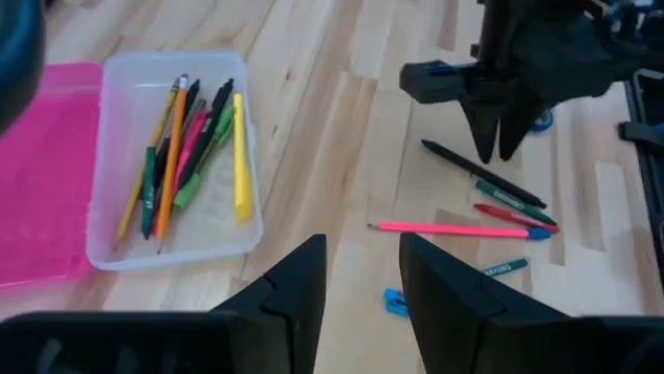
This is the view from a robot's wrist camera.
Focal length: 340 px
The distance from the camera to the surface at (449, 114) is 39.4 cm.
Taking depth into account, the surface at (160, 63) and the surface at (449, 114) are 31.9 cm apart.
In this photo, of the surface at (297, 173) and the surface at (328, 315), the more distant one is the surface at (297, 173).
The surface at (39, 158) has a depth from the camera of 31.8 cm.
